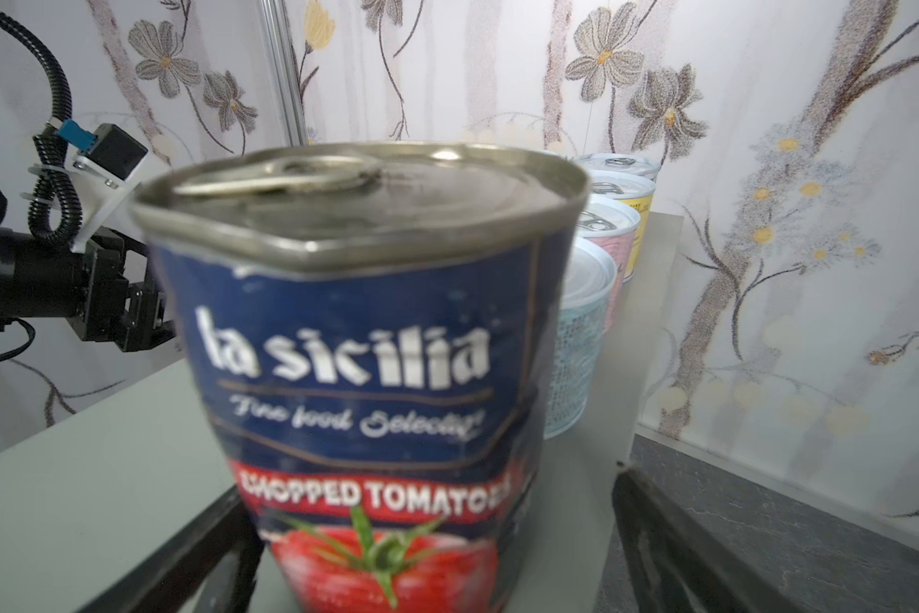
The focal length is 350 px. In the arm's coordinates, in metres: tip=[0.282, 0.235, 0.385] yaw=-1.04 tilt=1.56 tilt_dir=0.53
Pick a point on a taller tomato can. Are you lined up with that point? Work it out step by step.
Taller tomato can: pixel (294, 279)
Spot straight below the gripper: (441, 560)
Gap right in the picture ≈ -0.013 m
Gap up in the picture ≈ -0.028 m (measured parallel to the ground, though from here the point appears above the landing spot)
Picture right, in the arm's axes = (cos(yaw), sin(yaw)) = (cos(-1.04), sin(-1.04)) = (0.506, -0.862)
Picture up, in the arm's axes = (-sin(yaw), cos(yaw)) = (0.862, 0.506)
Move = gap right · picture right + gap up · picture up = -0.013 · (0.506, -0.862) + (-0.028) · (0.862, 0.506) = (-0.031, -0.003) m
Goal = tip + move = (0.282, 0.235) + (-0.031, -0.003) = (0.251, 0.232) m
Length of the move = √((-0.031)² + (-0.003)²) = 0.031 m
Lined up (within 0.02 m)? 0.031 ≥ 0.02, so no
